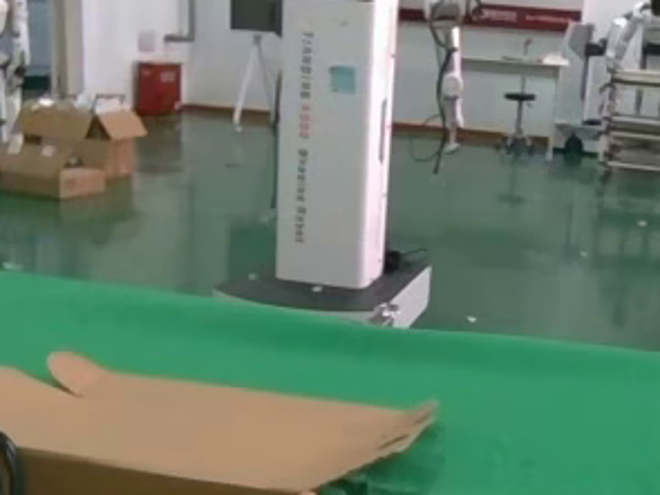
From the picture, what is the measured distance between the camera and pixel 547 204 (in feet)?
16.137

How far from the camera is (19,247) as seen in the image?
13.338 ft

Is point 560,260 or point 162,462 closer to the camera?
point 162,462

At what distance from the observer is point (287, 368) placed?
0.743m

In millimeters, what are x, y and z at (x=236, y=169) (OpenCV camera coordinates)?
(-570, -491, 5781)

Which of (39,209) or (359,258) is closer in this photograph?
(359,258)

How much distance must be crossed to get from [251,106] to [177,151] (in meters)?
1.217

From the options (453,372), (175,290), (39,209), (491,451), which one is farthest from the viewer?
(39,209)

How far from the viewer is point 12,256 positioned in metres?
3.958

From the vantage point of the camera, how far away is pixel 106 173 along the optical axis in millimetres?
5321

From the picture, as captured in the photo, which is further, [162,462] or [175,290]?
[175,290]

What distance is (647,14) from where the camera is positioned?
5828 millimetres

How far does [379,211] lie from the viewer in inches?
107.12

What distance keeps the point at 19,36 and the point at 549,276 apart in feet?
11.361

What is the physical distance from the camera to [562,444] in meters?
0.596

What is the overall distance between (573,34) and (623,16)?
0.417m

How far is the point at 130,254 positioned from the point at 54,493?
140.36 inches

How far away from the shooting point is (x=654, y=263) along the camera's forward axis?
12.794 ft

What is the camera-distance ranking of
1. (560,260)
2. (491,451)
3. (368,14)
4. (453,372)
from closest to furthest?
(491,451)
(453,372)
(368,14)
(560,260)

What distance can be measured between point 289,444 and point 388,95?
2.158 m

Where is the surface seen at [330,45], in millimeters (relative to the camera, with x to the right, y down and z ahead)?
(9, -561, 2513)

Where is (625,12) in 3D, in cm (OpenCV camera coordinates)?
(217.2, -174.2, 627.2)

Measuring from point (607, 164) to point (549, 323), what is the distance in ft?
10.382
